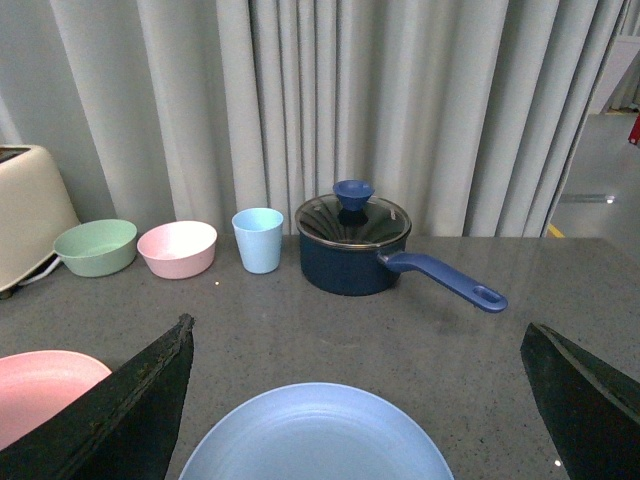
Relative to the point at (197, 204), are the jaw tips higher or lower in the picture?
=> The jaw tips are lower in the picture.
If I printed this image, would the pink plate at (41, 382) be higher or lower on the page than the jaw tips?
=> In the image, the pink plate at (41, 382) appears lower than the jaw tips.
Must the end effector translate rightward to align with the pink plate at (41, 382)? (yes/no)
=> No
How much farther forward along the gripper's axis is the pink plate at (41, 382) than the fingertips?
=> About 20.4 centimetres along the axis.
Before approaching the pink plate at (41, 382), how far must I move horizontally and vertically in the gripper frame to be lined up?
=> Go 29.6 centimetres to the left and 25.7 centimetres down.
